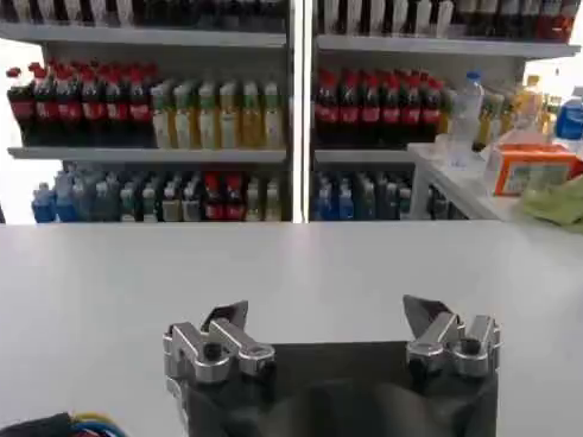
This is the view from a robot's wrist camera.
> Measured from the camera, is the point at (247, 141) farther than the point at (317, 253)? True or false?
true
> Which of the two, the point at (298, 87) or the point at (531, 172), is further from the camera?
the point at (298, 87)
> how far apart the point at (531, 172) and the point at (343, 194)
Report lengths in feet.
roughly 2.3 ft
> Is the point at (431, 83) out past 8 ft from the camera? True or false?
false
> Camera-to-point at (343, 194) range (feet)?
roughly 4.6 ft
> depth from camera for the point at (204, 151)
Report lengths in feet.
roughly 4.3 ft
